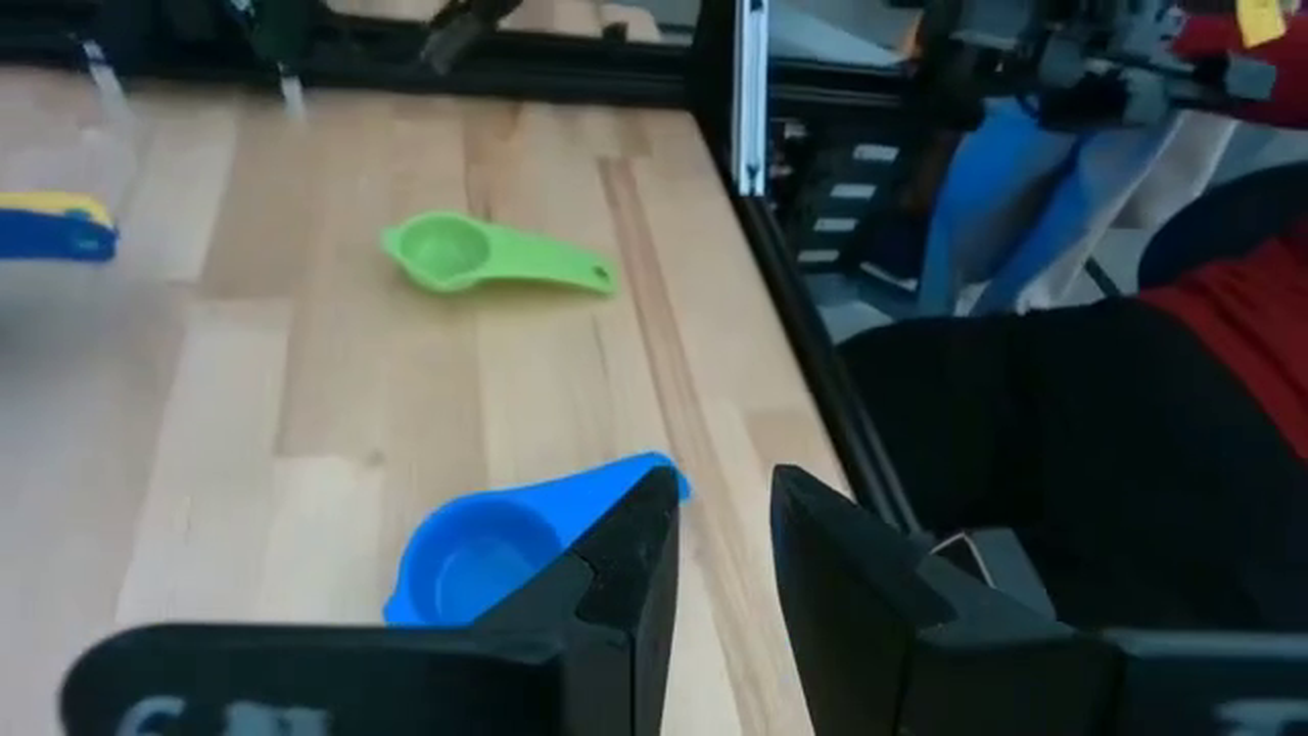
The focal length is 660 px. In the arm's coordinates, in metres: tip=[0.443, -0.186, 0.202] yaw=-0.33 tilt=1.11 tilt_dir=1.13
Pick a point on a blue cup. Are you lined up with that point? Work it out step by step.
Blue cup: at (491, 563)
Going straight down, the gripper lands: below the image
Offset right in the image: about -0.044 m
Offset up in the image: about 0.077 m
Image right, in the arm's axes = (cos(yaw), sin(yaw)) = (cos(-0.33), sin(-0.33)) = (0.946, -0.324)
Image up, in the arm's axes = (-sin(yaw), cos(yaw)) = (0.324, 0.946)
Move = offset right * image right + offset up * image up = -0.044 * (0.946, -0.324) + 0.077 * (0.324, 0.946) = (-0.017, 0.087) m
New position = tip + move = (0.443, -0.186) + (-0.017, 0.087) = (0.426, -0.099) m
Length of the move = sqrt((-0.017)^2 + 0.087^2) = 0.089 m
Lined up (within 0.02 m)? 0.089 >= 0.02, so no
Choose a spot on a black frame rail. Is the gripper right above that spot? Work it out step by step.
Black frame rail: at (822, 401)
Going straight down, the gripper lands: below the image
Offset right in the image: about 0.131 m
Offset up in the image: about 0.199 m
Image right, in the arm's axes = (cos(yaw), sin(yaw)) = (cos(-0.33), sin(-0.33)) = (0.946, -0.324)
Image up, in the arm's axes = (-sin(yaw), cos(yaw)) = (0.324, 0.946)
Move = offset right * image right + offset up * image up = 0.131 * (0.946, -0.324) + 0.199 * (0.324, 0.946) = (0.188, 0.146) m
New position = tip + move = (0.443, -0.186) + (0.188, 0.146) = (0.631, -0.040) m
Length of the move = sqrt(0.188^2 + 0.146^2) = 0.238 m
Lined up (within 0.02 m)? 0.238 >= 0.02, so no
